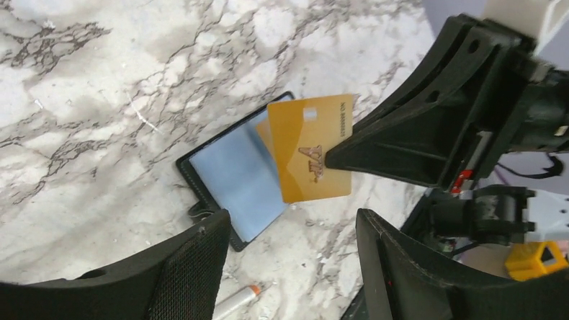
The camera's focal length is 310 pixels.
From the end effector fingertips to the yellow card at (310, 122) it is 3.1 inches.
